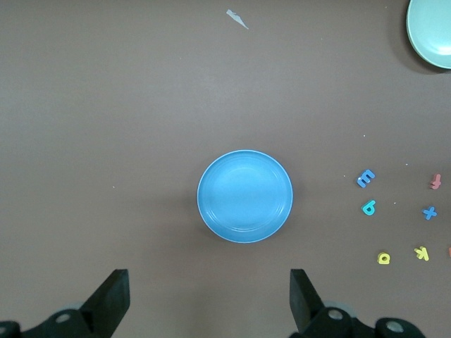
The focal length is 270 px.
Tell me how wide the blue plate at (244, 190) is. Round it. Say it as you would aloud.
Twenty centimetres.
